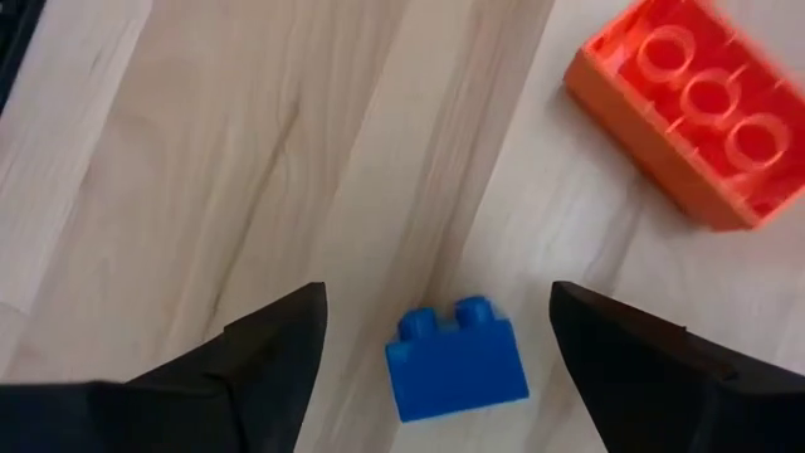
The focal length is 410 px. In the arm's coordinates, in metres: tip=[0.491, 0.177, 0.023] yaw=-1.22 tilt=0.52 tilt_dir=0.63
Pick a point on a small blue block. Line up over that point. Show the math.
Small blue block: pixel (455, 360)
Where the gripper would land: (449, 296)
Offset right in the image ≈ 0.002 m
Offset up in the image ≈ -0.015 m
Image right, in the arm's axes = (cos(yaw), sin(yaw)) = (cos(-1.22), sin(-1.22)) = (0.344, -0.939)
Image up, in the arm's axes = (-sin(yaw), cos(yaw)) = (0.939, 0.344)
Move = offset right · image right + offset up · image up = 0.002 · (0.344, -0.939) + (-0.015) · (0.939, 0.344) = (-0.013, -0.007) m
Goal = tip + move = (0.491, 0.177) + (-0.013, -0.007) = (0.478, 0.170) m
Distance to move = √((-0.013)² + (-0.007)²) = 0.015 m
Lined up to begin with (within 0.02 m)? 0.015 < 0.02, so yes
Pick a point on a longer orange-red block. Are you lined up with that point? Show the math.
Longer orange-red block: pixel (686, 113)
Where the gripper would land: (449, 296)
Offset right in the image ≈ 0.063 m
Offset up in the image ≈ 0.048 m
Image right, in the arm's axes = (cos(yaw), sin(yaw)) = (cos(-1.22), sin(-1.22)) = (0.344, -0.939)
Image up, in the arm's axes = (-sin(yaw), cos(yaw)) = (0.939, 0.344)
Move = offset right · image right + offset up · image up = 0.063 · (0.344, -0.939) + 0.048 · (0.939, 0.344) = (0.067, -0.043) m
Goal = tip + move = (0.491, 0.177) + (0.067, -0.043) = (0.558, 0.134) m
Distance to move = √(0.067² + (-0.043)²) = 0.080 m
Lined up (within 0.02 m)? 0.080 ≥ 0.02, so no
